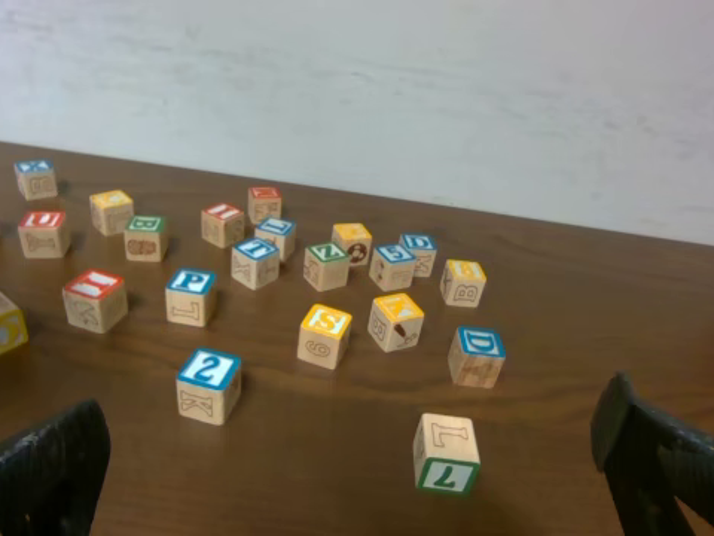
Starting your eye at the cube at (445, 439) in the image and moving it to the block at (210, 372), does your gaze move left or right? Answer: Left.
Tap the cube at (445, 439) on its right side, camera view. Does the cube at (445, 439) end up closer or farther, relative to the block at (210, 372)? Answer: Closer.
